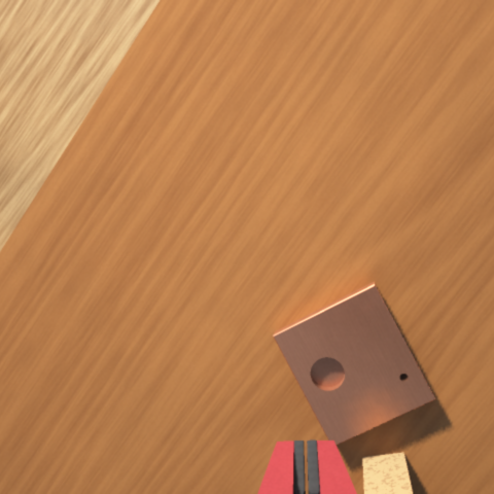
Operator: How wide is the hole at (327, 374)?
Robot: 0.017 m
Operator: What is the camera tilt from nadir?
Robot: 13 degrees
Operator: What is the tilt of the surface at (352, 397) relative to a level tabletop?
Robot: 0 degrees
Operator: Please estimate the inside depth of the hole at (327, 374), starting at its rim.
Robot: 0.005 m
